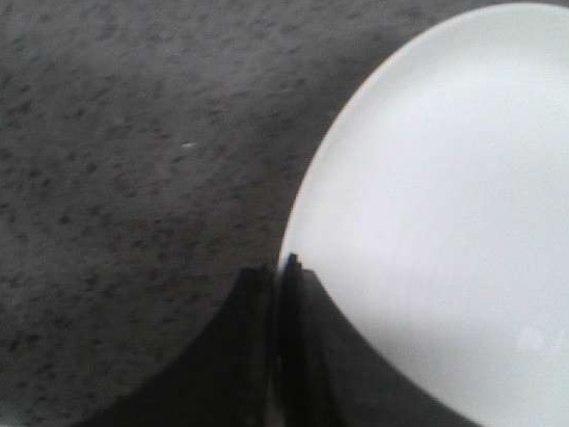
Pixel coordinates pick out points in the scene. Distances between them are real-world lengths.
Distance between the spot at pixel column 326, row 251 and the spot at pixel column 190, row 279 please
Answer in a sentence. A string stretched from the spot at pixel column 326, row 251 to the spot at pixel column 190, row 279 would measure 4.6 centimeters.
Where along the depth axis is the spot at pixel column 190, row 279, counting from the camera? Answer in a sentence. By my estimate, the spot at pixel column 190, row 279 is 16.8 centimeters from the camera.
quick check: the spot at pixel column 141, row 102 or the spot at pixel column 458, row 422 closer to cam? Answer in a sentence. When the spot at pixel column 141, row 102 and the spot at pixel column 458, row 422 are compared by distance to the camera, the closer is the spot at pixel column 458, row 422.
